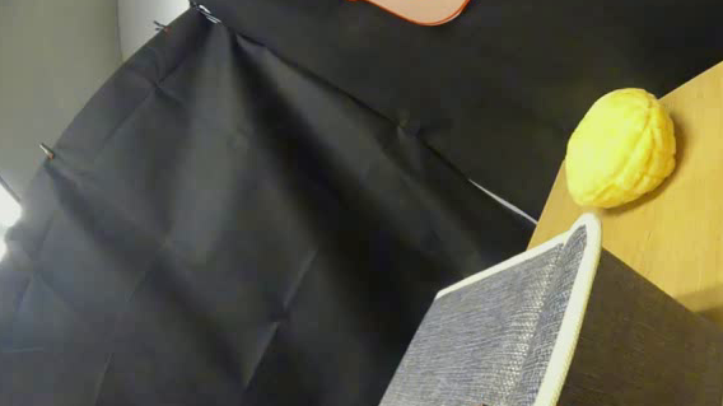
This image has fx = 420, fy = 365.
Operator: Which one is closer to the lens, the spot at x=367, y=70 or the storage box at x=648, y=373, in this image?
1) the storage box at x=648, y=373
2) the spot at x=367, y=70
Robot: 1
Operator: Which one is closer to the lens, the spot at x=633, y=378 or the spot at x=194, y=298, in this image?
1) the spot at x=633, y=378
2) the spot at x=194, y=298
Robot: 1
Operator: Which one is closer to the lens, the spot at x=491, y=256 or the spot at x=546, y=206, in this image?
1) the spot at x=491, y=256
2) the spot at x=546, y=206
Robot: 2
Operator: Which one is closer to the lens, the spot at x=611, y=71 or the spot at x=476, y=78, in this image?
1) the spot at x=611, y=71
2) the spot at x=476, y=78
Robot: 1
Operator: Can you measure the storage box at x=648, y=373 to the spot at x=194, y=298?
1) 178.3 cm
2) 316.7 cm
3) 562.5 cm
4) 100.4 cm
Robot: 4
